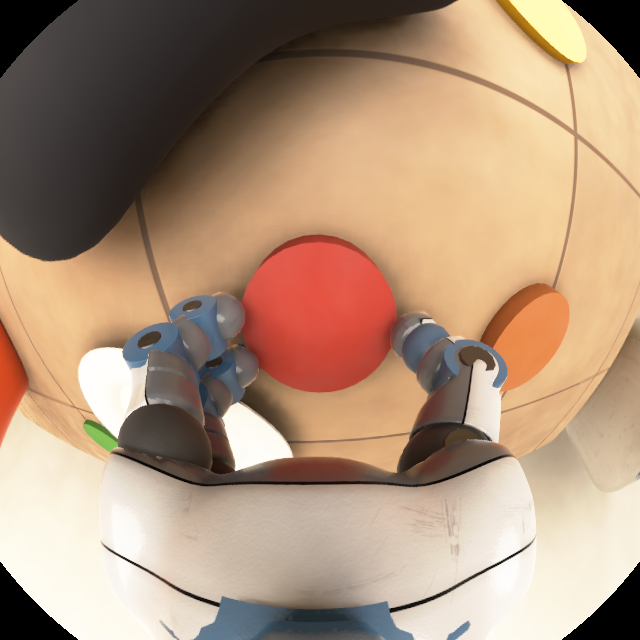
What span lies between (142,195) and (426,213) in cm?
13.9

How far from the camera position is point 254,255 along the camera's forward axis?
10.8 centimetres

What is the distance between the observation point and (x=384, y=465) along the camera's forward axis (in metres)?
0.233

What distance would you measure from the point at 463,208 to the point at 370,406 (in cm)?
14.3

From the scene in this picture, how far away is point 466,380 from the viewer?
0.210 ft

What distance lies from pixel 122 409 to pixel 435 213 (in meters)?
0.296

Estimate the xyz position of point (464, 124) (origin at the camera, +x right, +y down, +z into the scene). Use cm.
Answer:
(6.7, -9.1, 7.1)

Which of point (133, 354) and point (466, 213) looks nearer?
point (133, 354)

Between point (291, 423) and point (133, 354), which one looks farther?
point (291, 423)

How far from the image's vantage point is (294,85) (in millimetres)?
66

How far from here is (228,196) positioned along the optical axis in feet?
0.302

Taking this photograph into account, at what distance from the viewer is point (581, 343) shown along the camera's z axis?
14.9 cm

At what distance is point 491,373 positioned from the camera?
2.57 inches

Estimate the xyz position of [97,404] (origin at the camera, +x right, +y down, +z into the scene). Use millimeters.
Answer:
(-220, 83, 156)

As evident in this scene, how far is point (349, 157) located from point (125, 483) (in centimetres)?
12.3

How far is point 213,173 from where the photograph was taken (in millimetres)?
86

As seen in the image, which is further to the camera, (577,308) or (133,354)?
(577,308)

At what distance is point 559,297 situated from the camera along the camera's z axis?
0.105 metres

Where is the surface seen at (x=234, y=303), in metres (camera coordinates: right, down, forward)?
(-0.036, -0.007, 0.097)

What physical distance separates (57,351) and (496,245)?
380 millimetres

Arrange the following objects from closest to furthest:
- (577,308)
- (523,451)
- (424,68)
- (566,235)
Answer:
(424,68), (566,235), (577,308), (523,451)

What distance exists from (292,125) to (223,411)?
12.6 centimetres

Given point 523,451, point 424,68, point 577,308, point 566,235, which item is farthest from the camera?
point 523,451
